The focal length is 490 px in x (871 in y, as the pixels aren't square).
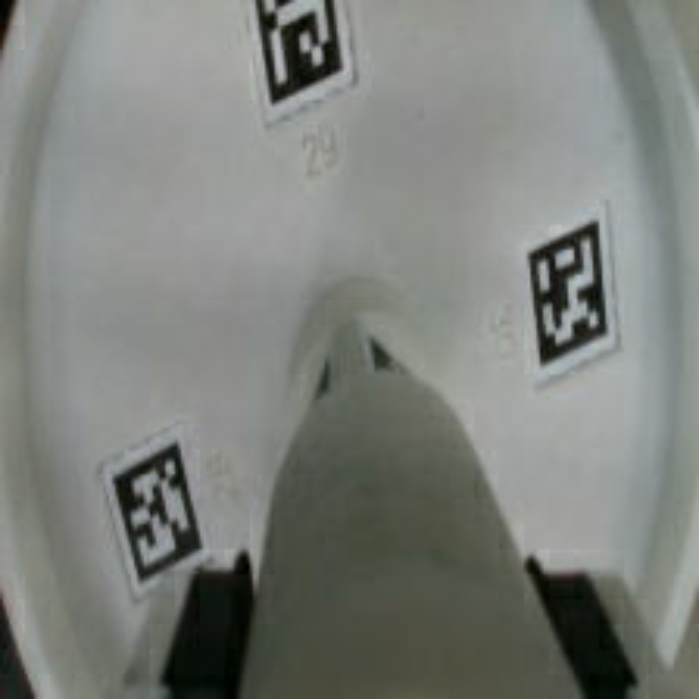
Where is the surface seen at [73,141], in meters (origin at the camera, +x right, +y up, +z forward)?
(-0.074, 0.030, 0.131)

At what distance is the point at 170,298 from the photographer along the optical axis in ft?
0.454

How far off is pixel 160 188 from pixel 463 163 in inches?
3.27

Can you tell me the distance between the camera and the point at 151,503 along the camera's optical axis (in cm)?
14.6

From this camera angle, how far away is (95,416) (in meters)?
0.142

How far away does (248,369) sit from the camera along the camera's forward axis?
14.2cm

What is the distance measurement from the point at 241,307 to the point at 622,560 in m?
0.125

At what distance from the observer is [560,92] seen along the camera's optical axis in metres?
0.135

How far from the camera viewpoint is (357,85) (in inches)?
5.24

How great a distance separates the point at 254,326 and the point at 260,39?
4.4 cm

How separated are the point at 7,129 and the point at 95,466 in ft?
0.183

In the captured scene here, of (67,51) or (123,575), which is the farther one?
(123,575)

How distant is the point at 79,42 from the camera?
0.413 ft

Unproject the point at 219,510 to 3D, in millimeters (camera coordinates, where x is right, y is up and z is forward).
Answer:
(-40, -28, 148)

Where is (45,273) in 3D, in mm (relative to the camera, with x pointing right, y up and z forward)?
(-84, 11, 135)

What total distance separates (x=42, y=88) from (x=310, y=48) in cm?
6.7

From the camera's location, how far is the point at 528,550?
0.504 feet

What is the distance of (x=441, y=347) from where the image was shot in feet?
0.472

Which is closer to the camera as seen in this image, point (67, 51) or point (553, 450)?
point (67, 51)
